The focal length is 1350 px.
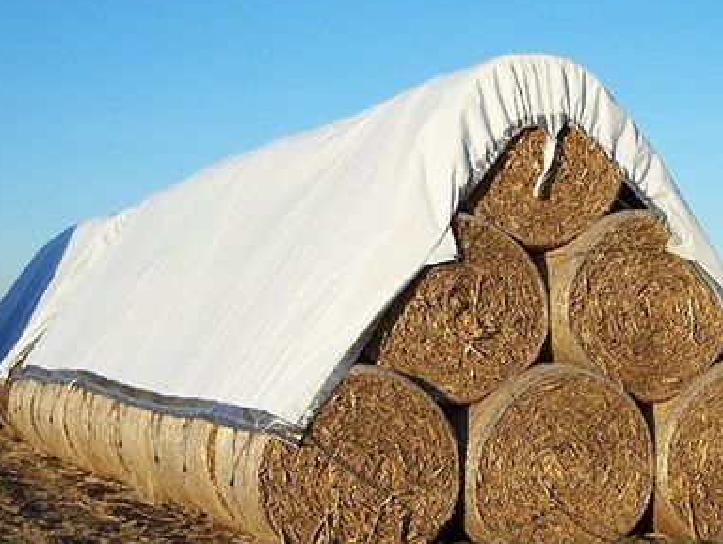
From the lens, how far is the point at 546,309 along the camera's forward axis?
8.97 meters

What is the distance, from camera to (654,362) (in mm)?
9009

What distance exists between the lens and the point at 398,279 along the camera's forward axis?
858cm

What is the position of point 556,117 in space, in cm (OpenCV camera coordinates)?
(132, -104, 906)

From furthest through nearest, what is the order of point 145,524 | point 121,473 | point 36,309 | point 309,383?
point 36,309
point 121,473
point 145,524
point 309,383

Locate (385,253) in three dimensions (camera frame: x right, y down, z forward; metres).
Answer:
(0.15, -0.12, 8.75)

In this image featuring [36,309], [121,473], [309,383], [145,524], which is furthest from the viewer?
[36,309]

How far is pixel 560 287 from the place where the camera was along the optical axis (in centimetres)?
898

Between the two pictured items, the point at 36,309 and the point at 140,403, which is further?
the point at 36,309

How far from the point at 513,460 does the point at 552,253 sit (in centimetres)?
153

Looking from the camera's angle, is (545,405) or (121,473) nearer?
(545,405)

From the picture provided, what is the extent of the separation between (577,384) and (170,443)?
3.26m

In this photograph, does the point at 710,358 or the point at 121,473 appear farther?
the point at 121,473

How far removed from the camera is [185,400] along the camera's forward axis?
10.3 meters

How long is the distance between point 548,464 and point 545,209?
1724 millimetres

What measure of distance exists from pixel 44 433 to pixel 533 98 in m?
8.31

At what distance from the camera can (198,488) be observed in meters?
9.48

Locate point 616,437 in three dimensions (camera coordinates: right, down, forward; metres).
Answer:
(1.69, 1.10, 8.83)

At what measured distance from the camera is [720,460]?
8970mm

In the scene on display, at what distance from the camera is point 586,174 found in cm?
919

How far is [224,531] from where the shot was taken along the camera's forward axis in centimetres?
945

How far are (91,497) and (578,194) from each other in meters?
5.14

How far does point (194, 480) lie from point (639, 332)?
3.27 meters
